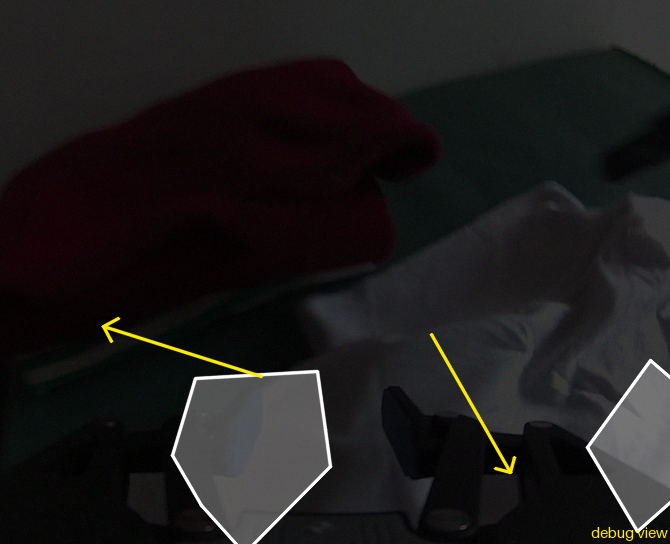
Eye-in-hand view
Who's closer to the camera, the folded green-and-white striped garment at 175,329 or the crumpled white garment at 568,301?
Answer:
The crumpled white garment.
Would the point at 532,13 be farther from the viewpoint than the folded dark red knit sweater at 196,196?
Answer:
Yes.
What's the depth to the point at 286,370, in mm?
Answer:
236 mm.
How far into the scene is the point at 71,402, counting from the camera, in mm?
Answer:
250 mm.
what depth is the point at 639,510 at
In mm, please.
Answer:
51 mm.
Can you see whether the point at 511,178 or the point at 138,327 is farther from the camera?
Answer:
The point at 511,178.
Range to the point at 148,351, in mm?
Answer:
265 mm.
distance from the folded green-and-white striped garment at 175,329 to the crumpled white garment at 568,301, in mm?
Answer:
233 mm.
